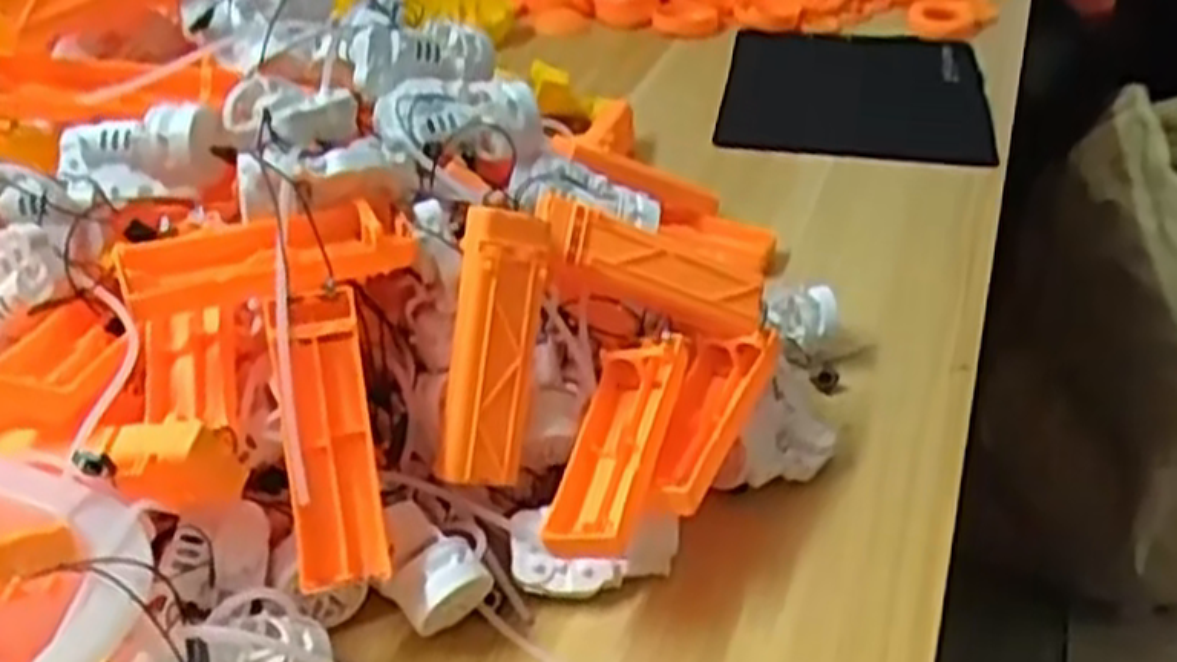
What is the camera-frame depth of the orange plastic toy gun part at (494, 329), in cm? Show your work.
Edge pixels: (512, 211), (479, 484)
Real size across the view ≈ 10.9 cm
Size in pixels = sqrt((512 - 479)^2 + (484 - 211)^2) = 275 px
Focal length ≈ 1170 px
Distance from the camera = focal length * real size / size in pixels = 1170 * 10.9 / 275 = 46.4 cm
